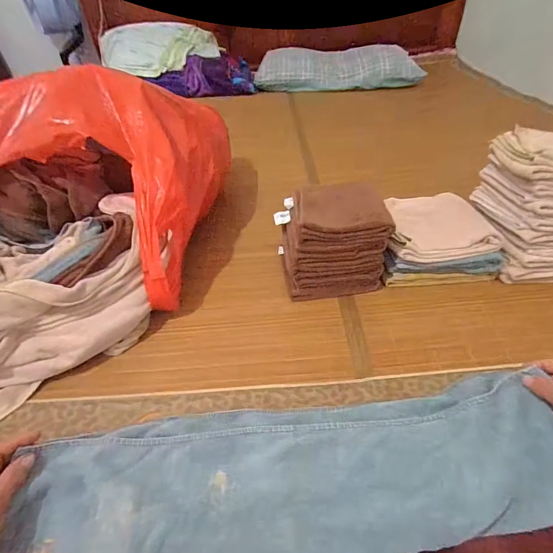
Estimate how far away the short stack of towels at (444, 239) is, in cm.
61.0
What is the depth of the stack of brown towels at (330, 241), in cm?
58.7
